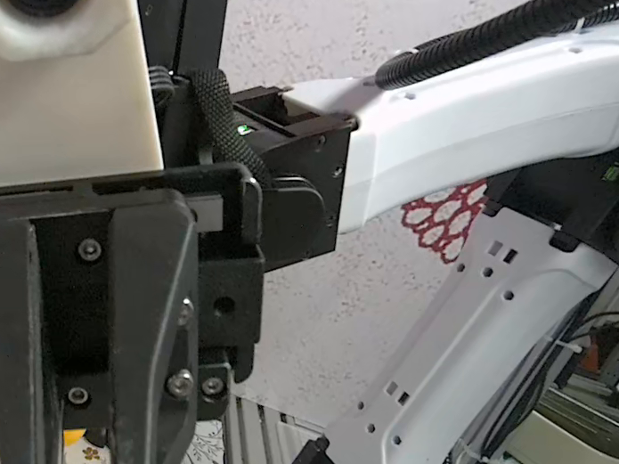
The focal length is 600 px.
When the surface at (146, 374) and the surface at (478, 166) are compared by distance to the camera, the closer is the surface at (146, 374).
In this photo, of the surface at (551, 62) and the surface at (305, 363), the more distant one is the surface at (305, 363).
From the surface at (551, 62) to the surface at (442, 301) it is 14.9 cm.
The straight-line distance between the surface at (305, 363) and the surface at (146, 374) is 69.1 cm.
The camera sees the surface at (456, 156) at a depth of 33.1 cm.
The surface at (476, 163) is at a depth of 34.2 cm.
